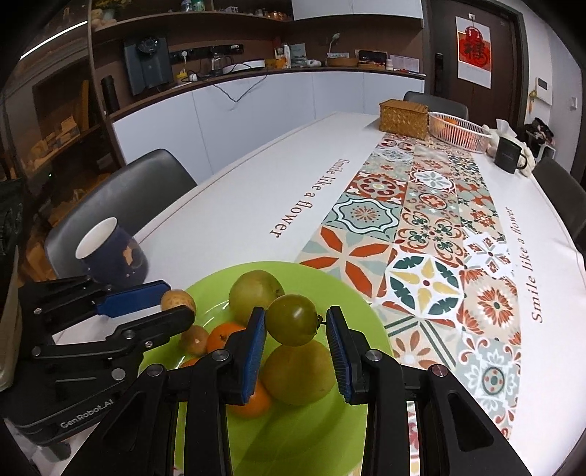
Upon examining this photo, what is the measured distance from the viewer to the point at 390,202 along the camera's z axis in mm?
328

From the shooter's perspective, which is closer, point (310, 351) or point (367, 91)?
point (310, 351)

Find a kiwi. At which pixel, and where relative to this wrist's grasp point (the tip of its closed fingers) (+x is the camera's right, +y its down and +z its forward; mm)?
[178, 299], offset (-87, -2, 16)

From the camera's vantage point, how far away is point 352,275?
0.236 meters

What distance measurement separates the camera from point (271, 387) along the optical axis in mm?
131

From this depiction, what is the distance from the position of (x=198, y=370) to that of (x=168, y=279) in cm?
23.1

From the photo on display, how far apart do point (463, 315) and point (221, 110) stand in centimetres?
118.4

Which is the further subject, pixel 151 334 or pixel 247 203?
pixel 247 203

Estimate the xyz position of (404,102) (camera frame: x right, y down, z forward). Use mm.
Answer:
(402, -558, 636)

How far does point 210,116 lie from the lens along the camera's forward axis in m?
0.873

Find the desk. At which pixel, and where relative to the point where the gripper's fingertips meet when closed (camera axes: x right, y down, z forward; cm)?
[238, 205], offset (-9.6, -11.3, 23.0)

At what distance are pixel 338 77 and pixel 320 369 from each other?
6.323 ft

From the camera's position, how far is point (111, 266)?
7.91 inches

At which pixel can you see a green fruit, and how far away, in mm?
(291, 320), 110 mm

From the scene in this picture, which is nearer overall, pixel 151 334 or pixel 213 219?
pixel 151 334

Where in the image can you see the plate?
[352,293]

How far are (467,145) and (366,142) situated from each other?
36.7cm

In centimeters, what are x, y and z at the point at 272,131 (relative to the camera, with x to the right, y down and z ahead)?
(-15.3, -76.6, 128.5)

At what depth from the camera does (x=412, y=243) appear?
0.259m

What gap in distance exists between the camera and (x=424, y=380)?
6.5cm

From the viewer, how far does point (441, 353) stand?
160 millimetres
